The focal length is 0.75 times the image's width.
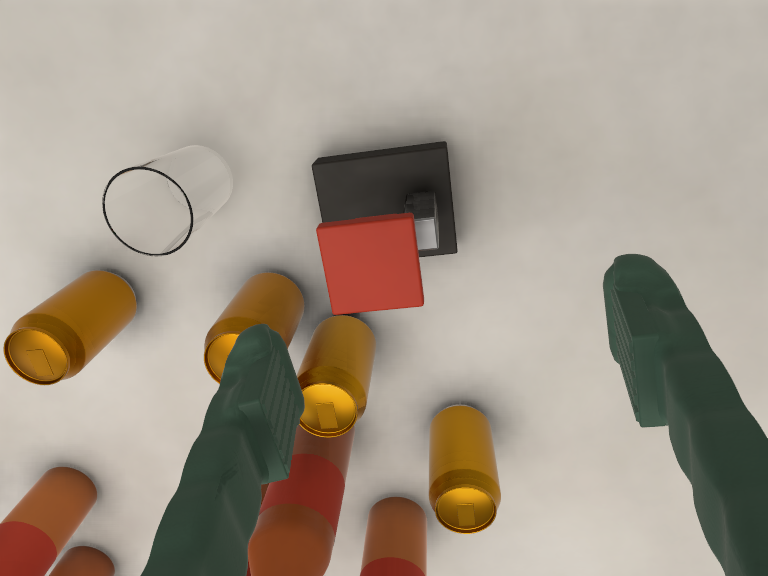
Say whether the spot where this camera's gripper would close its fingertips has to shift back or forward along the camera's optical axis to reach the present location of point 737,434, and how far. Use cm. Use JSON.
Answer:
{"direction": "back", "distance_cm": 7.8}

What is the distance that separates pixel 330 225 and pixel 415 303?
7.3cm

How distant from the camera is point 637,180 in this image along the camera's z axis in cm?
48.3

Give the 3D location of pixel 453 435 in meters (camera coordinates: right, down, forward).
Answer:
(0.063, 0.134, 0.532)

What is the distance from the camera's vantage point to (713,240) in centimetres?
49.8

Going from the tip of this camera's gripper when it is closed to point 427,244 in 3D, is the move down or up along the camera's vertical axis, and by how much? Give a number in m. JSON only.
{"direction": "up", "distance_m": 0.047}

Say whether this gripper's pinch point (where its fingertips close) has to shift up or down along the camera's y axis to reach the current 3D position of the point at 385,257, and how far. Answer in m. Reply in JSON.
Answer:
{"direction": "up", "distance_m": 0.035}

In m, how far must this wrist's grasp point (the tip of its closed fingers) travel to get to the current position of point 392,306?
0.20

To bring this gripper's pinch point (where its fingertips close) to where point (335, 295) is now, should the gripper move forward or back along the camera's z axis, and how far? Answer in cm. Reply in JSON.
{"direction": "forward", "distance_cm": 19.7}

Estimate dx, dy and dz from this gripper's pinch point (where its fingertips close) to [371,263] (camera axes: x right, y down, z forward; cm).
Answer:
(-2.6, -3.1, 18.6)

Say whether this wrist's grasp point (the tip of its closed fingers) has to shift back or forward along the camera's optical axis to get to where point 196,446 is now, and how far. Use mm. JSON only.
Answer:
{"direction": "back", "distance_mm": 42}

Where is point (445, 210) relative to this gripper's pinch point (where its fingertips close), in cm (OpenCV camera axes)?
(3.2, -7.9, 30.1)

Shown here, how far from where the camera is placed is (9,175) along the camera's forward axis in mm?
523

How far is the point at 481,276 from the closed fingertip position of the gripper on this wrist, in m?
0.36

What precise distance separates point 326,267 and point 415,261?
56mm

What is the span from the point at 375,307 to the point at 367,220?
5.7cm

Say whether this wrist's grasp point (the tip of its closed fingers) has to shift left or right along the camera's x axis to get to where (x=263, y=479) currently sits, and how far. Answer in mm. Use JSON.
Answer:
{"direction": "left", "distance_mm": 49}

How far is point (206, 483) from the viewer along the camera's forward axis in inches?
4.78

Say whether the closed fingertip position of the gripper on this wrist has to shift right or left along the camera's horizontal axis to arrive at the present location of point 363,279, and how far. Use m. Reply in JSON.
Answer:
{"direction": "left", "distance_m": 0.031}

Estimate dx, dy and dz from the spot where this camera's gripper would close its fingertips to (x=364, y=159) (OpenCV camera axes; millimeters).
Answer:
(-33, -119, 290)
